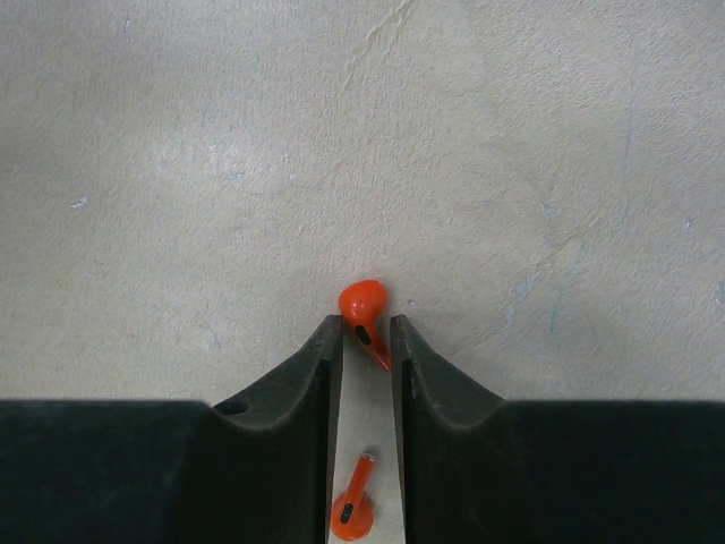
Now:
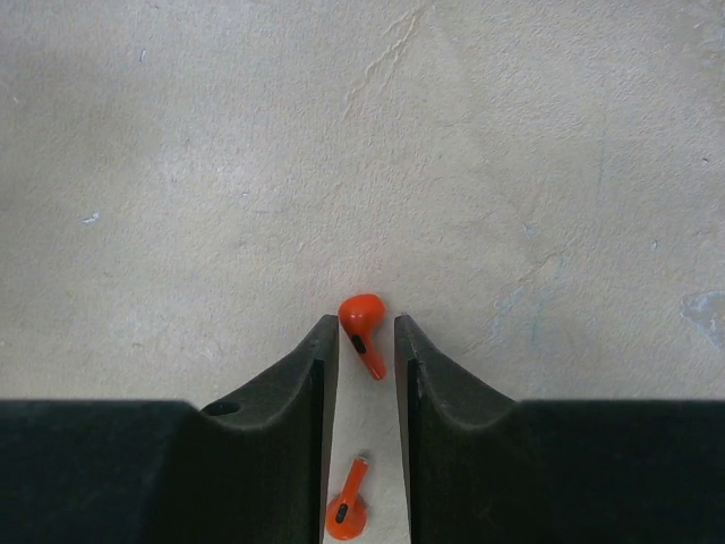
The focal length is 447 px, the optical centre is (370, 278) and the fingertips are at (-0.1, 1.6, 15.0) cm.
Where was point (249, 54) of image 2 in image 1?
[240, 22]
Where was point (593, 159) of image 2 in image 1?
[619, 129]
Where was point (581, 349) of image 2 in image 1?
[605, 339]
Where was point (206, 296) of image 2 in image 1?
[201, 284]
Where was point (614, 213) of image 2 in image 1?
[642, 190]
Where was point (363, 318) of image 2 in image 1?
[367, 307]
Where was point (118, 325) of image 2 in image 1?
[111, 316]
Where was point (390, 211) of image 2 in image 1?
[395, 190]
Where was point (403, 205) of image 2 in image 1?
[410, 184]
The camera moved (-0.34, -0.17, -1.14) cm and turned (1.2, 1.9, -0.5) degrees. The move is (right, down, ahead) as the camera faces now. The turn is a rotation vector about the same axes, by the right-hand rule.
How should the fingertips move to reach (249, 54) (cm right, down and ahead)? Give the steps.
Match in image 1: (240, 22)
Lens distortion: small
With the camera's turn undone = (240, 22) rotated by (-1.2, -1.9, 0.5) degrees = (228, 31)
Shift in y = 31 - 54 = -23 px
Pixels from centre = 31 - 278 = -247 px
Depth = (focal length × move down - pixels from centre × move ahead) / shift = (447 × (-0.17) - (-247) × (-1.14)) / (-23) = (-75.99 - 281.58) / (-23) = -357.57 / (-23) = 15.5 cm
Right of the camera = (x - centre x) × depth / focal length = (249 - 370) × 15.5 / 447 = -4.2 cm
Down from the camera = (y - centre y) × depth / focal length = (54 - 278) × 15.5 / 447 = -7.8 cm
From the fingertips = (right, down, depth) - fingertips = (-4.2, -7.8, 15.5) - (-0.1, 1.6, 15.0) = (-4.1, -9.4, 0.5) cm
Between the fingers? no
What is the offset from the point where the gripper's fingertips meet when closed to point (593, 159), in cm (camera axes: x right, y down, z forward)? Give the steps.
Match in image 1: (619, 129)
Lens distortion: small
With the camera's turn undone = (619, 129) rotated by (-1.2, -1.9, 0.5) degrees = (600, 144)
Shift in y = 144 - 159 = -15 px
Pixels from centre = 144 - 278 = -134 px
Depth = (focal length × move down - pixels from centre × move ahead) / shift = (447 × (-0.17) - (-134) × (-1.14)) / (-15) = (-75.99 - 152.76) / (-15) = -228.75 / (-15) = 15.2 cm
Right of the camera = (x - centre x) × depth / focal length = (593 - 370) × 15.2 / 447 = 7.6 cm
Down from the camera = (y - centre y) × depth / focal length = (159 - 278) × 15.2 / 447 = -4.0 cm
From the fingertips = (right, down, depth) - fingertips = (7.6, -4.0, 15.2) - (-0.1, 1.6, 15.0) = (7.7, -5.6, 0.2) cm
Between the fingers? no
